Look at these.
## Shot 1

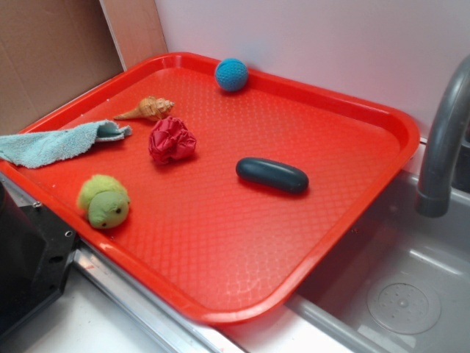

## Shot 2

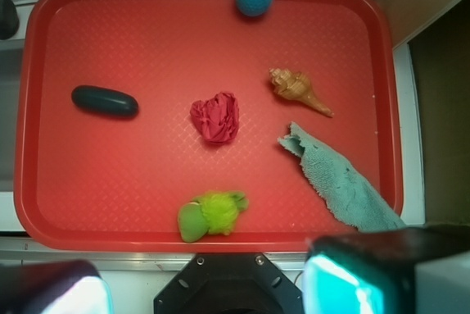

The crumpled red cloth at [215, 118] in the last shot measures 1.9 in across.
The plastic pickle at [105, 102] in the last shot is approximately 1.1 in in width.
